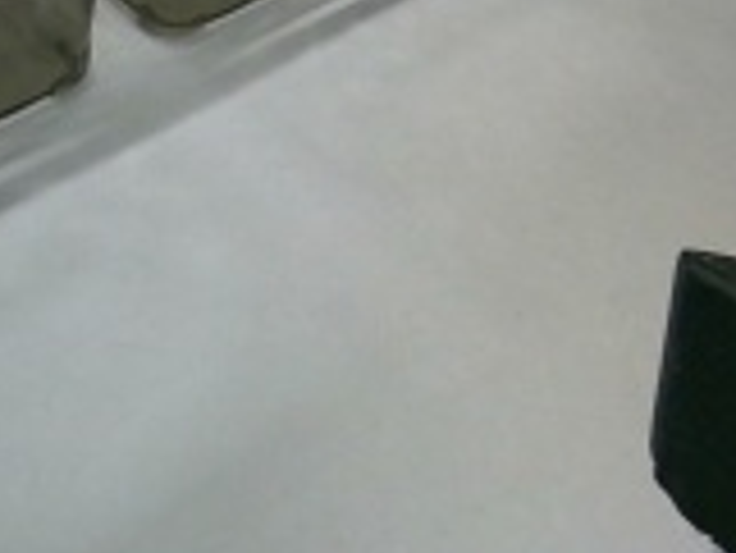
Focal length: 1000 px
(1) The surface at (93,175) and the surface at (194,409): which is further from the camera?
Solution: surface at (93,175)
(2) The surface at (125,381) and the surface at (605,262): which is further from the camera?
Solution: surface at (605,262)
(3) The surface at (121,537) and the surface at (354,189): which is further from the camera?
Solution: surface at (354,189)
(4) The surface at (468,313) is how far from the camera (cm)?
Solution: 22.3
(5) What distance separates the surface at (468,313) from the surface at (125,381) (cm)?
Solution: 7.7
